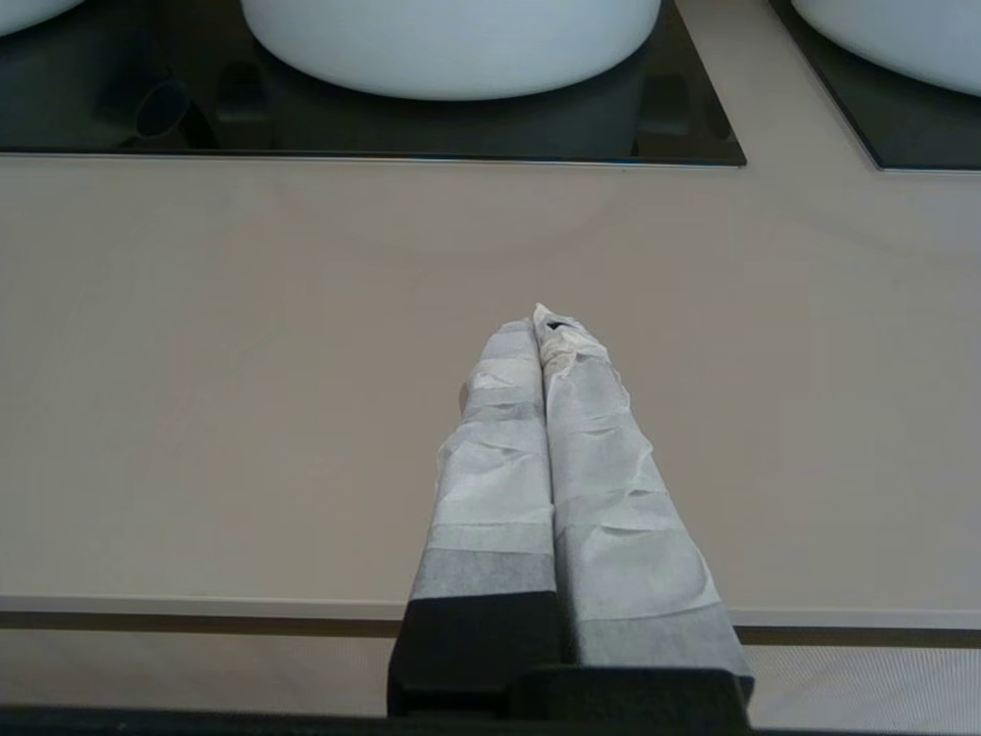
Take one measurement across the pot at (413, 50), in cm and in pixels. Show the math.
Physical size ≈ 25.8 cm
Edge pixels: (268, 50), (636, 50)
Size in pixels = 636 - 268 = 368 px
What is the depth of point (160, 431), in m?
0.286
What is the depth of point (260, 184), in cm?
39.1
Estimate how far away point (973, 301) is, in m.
0.332
